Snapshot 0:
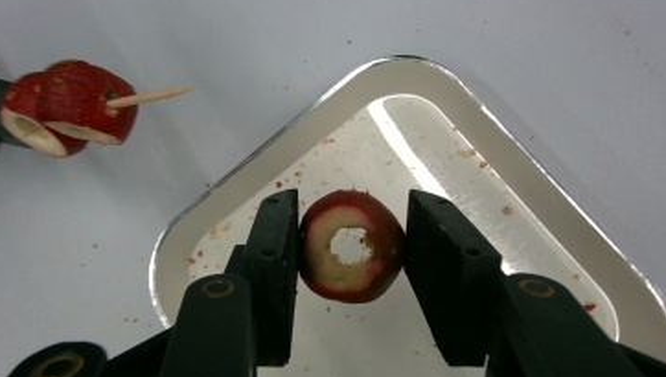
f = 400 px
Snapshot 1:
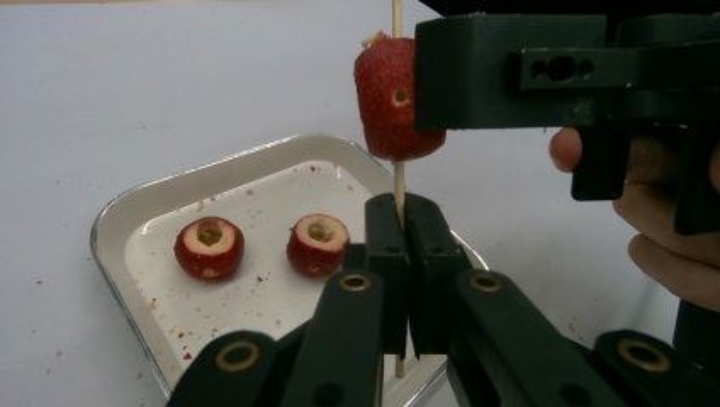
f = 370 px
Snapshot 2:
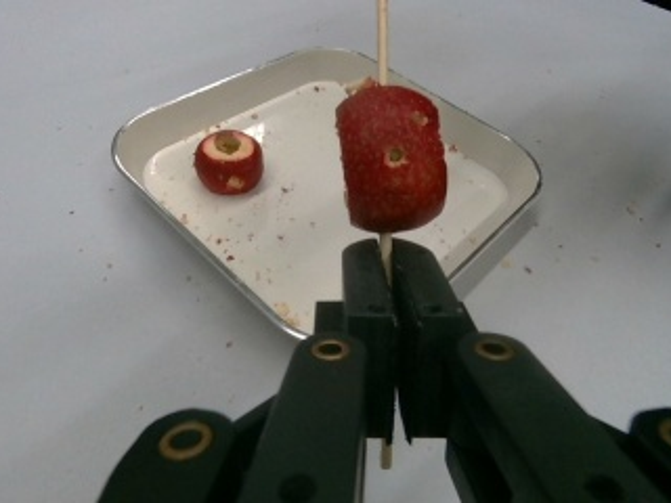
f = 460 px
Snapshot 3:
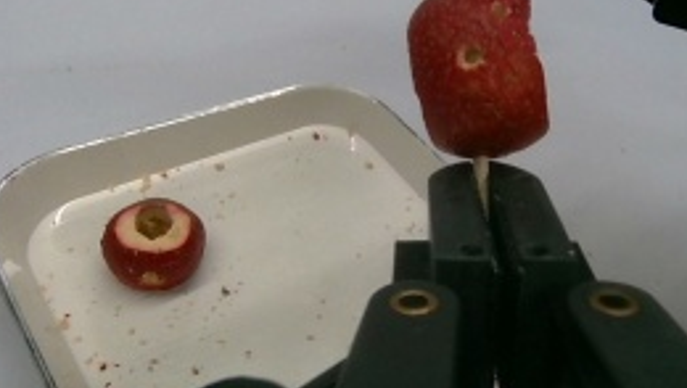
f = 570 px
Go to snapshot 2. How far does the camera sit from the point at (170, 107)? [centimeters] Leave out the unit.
21.0
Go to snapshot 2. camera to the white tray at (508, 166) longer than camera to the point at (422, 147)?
Yes
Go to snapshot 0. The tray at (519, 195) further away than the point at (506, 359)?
Yes
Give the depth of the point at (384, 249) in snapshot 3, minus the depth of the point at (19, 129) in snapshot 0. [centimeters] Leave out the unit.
7.6
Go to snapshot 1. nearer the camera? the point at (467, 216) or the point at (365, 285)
point at (365, 285)
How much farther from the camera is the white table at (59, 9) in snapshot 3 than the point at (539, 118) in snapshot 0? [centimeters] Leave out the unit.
12.3
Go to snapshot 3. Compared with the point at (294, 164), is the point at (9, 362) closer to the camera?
Yes
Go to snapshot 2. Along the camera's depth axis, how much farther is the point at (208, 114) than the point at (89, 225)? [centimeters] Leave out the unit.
4.0
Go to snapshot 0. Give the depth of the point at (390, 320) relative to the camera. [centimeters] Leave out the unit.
15.8
